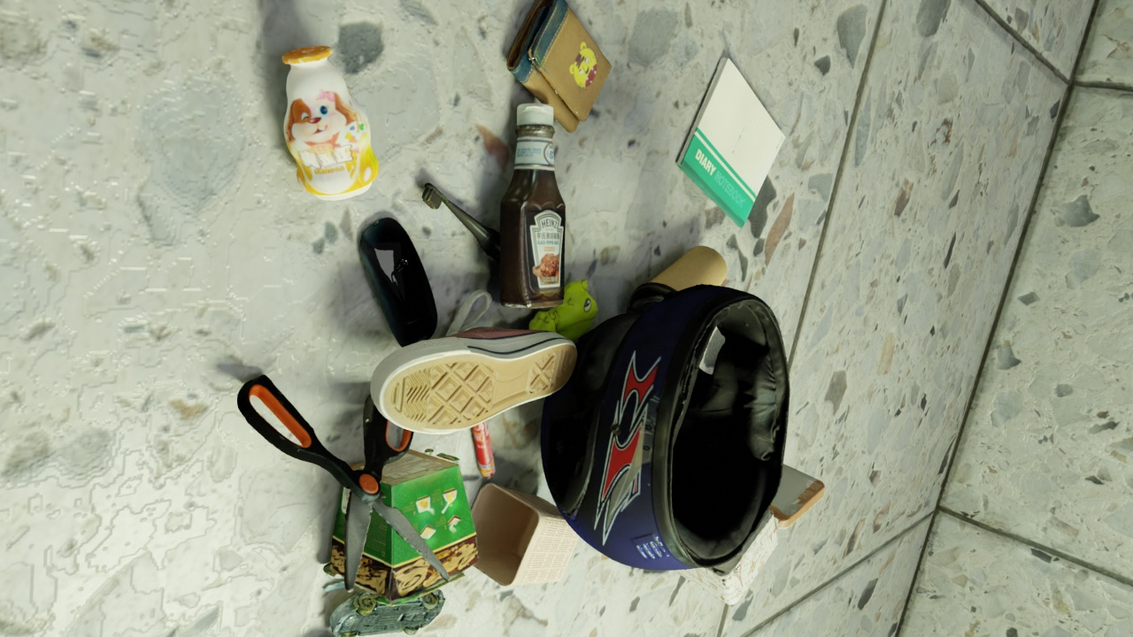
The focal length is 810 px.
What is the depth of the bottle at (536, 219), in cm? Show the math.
Edge pixels: (532, 103), (531, 310)
Actual size across the view ≈ 20.2 cm
Size in pixels = √((532 - 531)² + (310 - 103)²) = 207 px
Distance from the camera = focal length × actual size / size in pixels = 810 × 20.2 / 207 = 79.0 cm
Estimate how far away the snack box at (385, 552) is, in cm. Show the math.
Edge pixels: (331, 533), (476, 533)
Actual size across the view ≈ 13.6 cm
Size in pixels = 476 - 331 = 145 px
Distance from the camera = focal length × actual size / size in pixels = 810 × 13.6 / 145 = 76.0 cm
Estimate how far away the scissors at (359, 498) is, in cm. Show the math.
Edge pixels: (242, 386), (449, 580)
Actual size across the view ≈ 23.5 cm
Size in pixels = √((449 - 242)² + (580 - 386)²) = 284 px
Distance from the camera = focal length × actual size / size in pixels = 810 × 23.5 / 284 = 67.0 cm
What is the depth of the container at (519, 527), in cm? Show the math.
Edge pixels: (476, 535), (578, 536)
Actual size across the view ≈ 11.6 cm
Size in pixels = √((578 - 476)² + (536 - 535)²) = 102 px
Distance from the camera = focal length × actual size / size in pixels = 810 × 11.6 / 102 = 92.1 cm
